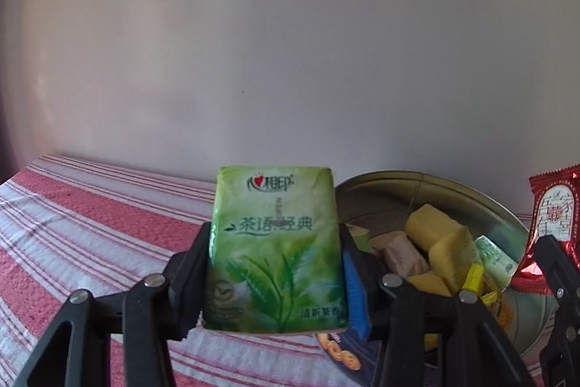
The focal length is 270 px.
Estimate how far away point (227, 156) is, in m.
0.380
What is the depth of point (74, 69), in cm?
36.8
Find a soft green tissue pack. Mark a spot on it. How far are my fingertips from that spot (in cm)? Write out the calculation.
Where the fingertips would meet: at (273, 231), depth ≈ 13.1 cm
Soft green tissue pack: at (277, 252), depth ≈ 9.4 cm
Ahead = object depth - fingertip depth = 9.4 - 13.1 = -3.7 cm
Right of the fingertips ≈ 0.1 cm
Down from the fingertips ≈ -0.2 cm
Straight-line distance = √(ahead² + right² + down²) = √((-3.7)² + 0.1² + (-0.2)²) = 3.7 cm
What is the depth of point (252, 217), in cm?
10.2
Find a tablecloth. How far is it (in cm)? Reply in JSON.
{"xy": [62, 239], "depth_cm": 24.6}
